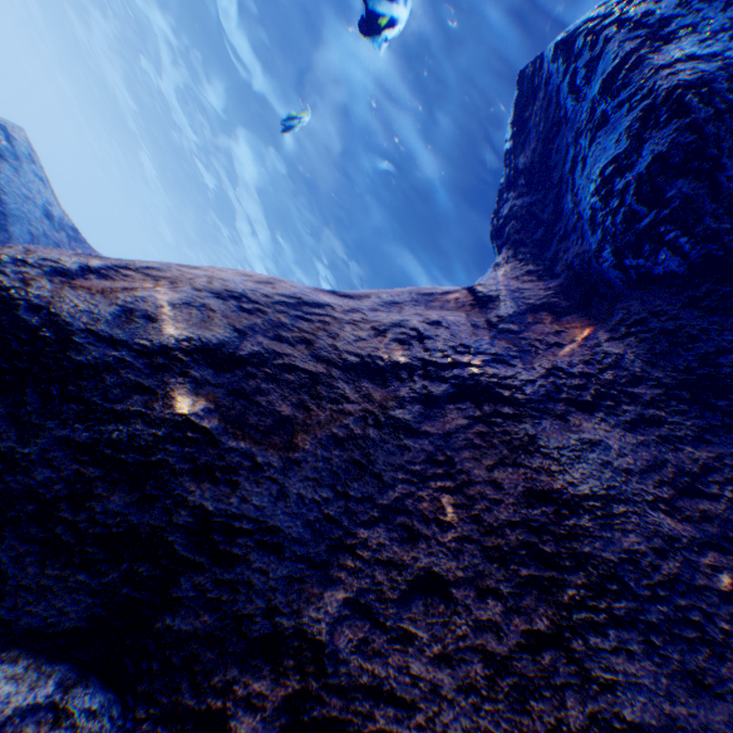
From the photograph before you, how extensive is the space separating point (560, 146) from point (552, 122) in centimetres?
21

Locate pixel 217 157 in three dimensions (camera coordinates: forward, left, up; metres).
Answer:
(20.24, 7.60, 10.68)

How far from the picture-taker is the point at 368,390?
7.58 feet

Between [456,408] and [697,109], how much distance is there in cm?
191

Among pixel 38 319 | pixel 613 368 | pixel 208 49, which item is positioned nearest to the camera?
pixel 38 319

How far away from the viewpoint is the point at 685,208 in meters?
2.09

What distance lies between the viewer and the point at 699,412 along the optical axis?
6.51 ft

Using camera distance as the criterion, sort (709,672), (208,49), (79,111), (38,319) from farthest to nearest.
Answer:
1. (79,111)
2. (208,49)
3. (38,319)
4. (709,672)

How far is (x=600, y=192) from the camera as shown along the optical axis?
2.47 m

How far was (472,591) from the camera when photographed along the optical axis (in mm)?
1808

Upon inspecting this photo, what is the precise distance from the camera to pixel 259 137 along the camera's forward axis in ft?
51.7

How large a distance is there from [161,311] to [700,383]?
108 inches

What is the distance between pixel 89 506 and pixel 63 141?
352ft

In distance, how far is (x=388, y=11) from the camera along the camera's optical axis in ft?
10.1

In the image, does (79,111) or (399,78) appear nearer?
(399,78)

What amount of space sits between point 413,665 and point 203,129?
23763 millimetres

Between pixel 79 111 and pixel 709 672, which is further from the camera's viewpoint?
pixel 79 111

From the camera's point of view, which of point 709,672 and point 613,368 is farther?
point 613,368

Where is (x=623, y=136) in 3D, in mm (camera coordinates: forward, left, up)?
(2289, -1472, 1324)

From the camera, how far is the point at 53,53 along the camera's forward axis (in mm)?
39279

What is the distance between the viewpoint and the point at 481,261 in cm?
1020

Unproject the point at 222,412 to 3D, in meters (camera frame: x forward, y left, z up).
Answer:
(1.90, 0.68, -0.21)

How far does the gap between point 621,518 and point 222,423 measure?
1875mm
